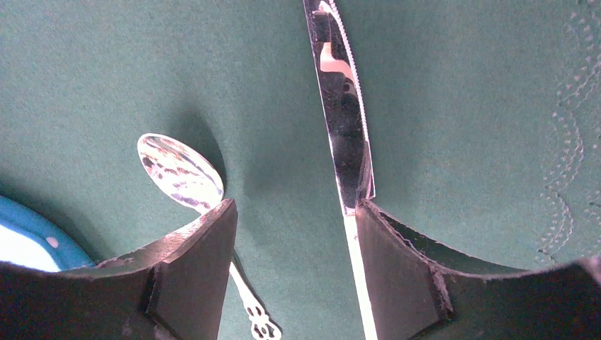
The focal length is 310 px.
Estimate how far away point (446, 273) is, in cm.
6.1
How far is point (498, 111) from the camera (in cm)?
12.9
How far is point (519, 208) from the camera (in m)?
0.145
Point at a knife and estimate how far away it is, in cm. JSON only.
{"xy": [332, 56], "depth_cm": 12.9}
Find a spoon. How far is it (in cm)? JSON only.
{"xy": [182, 173], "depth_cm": 14.6}
